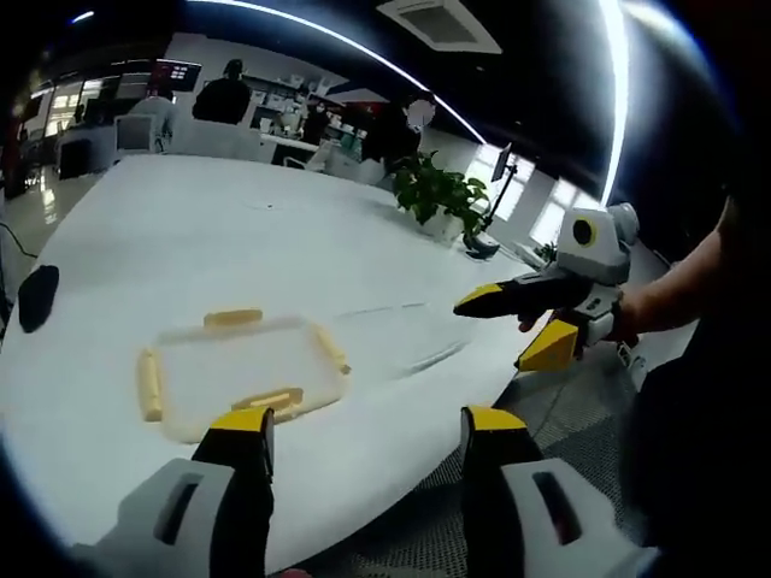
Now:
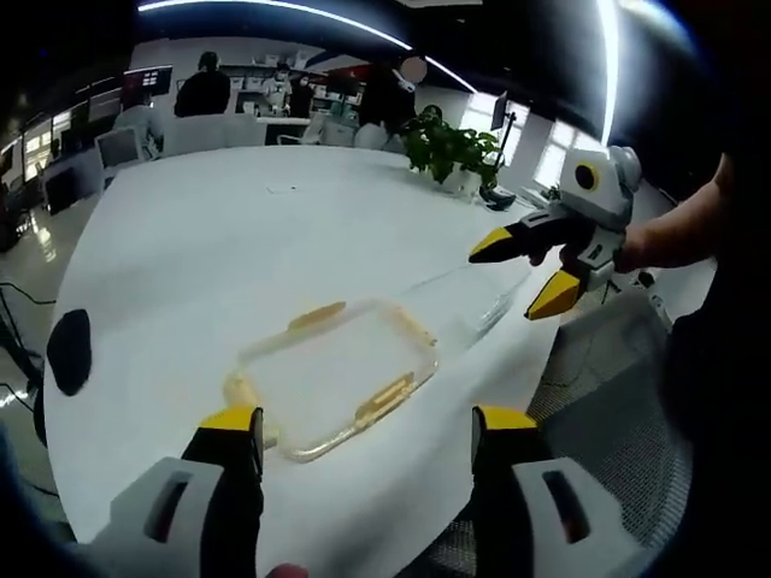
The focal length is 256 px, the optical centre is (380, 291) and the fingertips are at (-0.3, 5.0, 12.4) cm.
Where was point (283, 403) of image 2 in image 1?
[181, 386]
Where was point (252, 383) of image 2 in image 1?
[159, 360]
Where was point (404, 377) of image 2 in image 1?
[288, 390]
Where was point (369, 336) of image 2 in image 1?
[285, 350]
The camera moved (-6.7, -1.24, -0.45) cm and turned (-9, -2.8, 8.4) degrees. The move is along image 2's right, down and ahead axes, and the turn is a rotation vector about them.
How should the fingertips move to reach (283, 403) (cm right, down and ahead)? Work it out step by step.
Match in image 1: (181, 386)
Lens distortion: too large to triangulate
Depth: about 17.5 cm
Right of the camera: about -7.5 cm
Down from the camera: about 8.7 cm
From the fingertips = (right, down, depth) - fingertips = (-7.5, 8.7, 17.5) - (-0.3, 5.0, 12.4) = (-7.2, 3.7, 5.1) cm
If I closed now, would that point be between the fingertips? no
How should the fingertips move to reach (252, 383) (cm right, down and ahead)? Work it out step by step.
Match in image 1: (159, 360)
Lens distortion: too large to triangulate
Depth: about 18.0 cm
Right of the camera: about -10.4 cm
Down from the camera: about 7.5 cm
From the fingertips = (right, down, depth) - fingertips = (-10.4, 7.5, 18.0) - (-0.3, 5.0, 12.4) = (-10.1, 2.5, 5.6) cm
If I closed now, would that point be between the fingertips? no
